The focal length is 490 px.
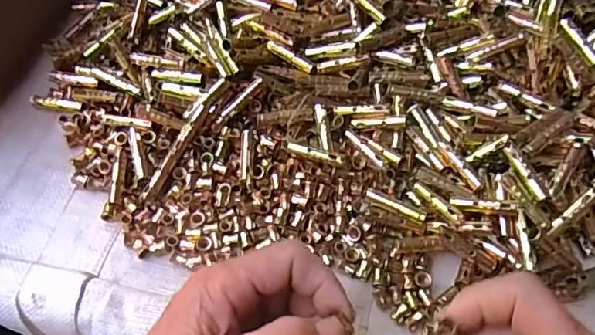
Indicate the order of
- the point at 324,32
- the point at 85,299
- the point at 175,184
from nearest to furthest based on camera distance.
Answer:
the point at 85,299 → the point at 175,184 → the point at 324,32

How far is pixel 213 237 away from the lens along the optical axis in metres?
0.318

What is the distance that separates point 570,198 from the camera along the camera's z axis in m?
0.307

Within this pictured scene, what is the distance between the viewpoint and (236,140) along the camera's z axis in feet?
1.139

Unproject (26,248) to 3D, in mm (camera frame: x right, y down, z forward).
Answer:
(-178, 53, 320)

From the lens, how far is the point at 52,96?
374mm

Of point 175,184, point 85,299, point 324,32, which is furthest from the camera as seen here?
point 324,32

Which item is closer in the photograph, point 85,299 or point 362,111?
point 85,299

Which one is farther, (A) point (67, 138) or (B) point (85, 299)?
(A) point (67, 138)

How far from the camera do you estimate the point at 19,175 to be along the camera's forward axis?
1.141 ft

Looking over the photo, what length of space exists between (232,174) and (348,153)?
81mm

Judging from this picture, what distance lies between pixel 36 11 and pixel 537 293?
0.417 meters

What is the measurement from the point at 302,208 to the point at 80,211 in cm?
15.2

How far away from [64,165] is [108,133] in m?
0.039

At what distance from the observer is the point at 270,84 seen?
365 mm

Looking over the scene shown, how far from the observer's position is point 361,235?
311mm

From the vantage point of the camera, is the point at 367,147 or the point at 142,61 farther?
the point at 142,61

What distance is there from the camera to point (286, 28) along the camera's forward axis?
1.215 ft

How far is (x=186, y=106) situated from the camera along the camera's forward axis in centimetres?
35.5

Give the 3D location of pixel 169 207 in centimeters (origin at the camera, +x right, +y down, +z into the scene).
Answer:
(-8.6, 2.7, 32.8)

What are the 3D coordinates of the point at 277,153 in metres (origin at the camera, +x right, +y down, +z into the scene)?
(-0.015, -0.010, 0.345)

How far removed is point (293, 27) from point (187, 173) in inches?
5.38

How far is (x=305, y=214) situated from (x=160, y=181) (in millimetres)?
102
